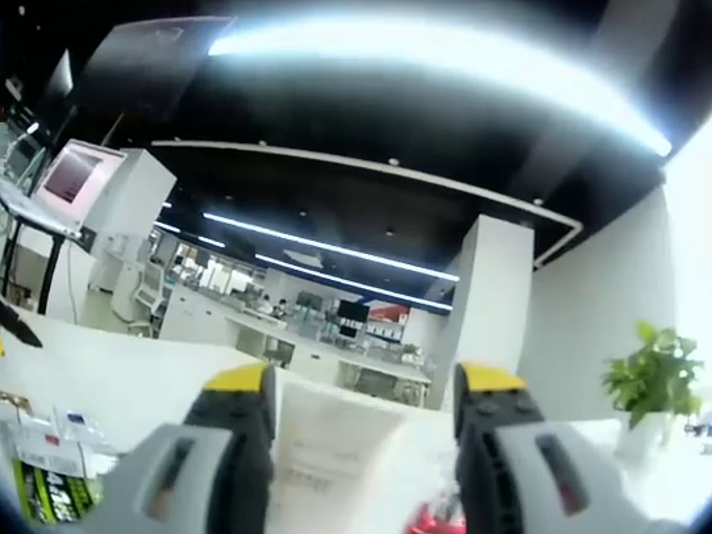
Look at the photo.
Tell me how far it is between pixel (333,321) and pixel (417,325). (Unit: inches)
56.2 in.
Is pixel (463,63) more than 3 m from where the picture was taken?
No.
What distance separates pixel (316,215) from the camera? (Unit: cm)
399.1 cm.
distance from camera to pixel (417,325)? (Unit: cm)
456.9 cm.
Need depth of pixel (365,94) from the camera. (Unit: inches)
77.0 in.
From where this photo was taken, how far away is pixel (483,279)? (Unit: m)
2.839 m.
